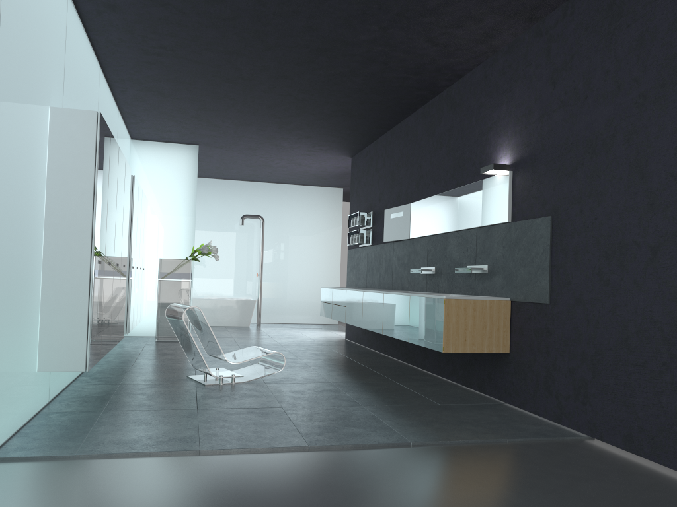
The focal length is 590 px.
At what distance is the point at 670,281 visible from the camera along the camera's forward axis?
402 centimetres

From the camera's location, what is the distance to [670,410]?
397 centimetres

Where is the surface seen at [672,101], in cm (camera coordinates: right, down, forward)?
(231, -114, 406)

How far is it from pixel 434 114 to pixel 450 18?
246 centimetres

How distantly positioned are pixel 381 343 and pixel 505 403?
157 inches

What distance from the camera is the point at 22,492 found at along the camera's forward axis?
3.19 metres

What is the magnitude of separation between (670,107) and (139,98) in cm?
708

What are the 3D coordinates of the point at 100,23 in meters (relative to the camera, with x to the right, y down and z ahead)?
(-2.47, -2.52, 6.09)

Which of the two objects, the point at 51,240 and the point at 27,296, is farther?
the point at 51,240

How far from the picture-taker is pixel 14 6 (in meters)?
3.88

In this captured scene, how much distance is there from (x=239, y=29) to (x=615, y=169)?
3.94 meters

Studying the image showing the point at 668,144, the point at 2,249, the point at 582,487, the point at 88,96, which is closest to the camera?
the point at 582,487

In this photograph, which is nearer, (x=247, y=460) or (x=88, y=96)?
(x=247, y=460)

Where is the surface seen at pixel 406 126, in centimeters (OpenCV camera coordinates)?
(107, -218, 914)

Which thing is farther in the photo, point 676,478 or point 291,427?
point 291,427

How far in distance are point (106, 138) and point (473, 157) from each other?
13.2 feet

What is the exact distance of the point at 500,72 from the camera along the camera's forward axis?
20.9 ft

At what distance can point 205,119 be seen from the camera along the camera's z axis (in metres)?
9.64

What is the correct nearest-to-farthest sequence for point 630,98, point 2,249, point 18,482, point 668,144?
point 18,482, point 2,249, point 668,144, point 630,98

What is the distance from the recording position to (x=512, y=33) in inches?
235

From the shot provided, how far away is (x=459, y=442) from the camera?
4499mm

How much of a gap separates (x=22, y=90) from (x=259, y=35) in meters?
2.82

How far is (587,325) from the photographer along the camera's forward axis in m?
4.83
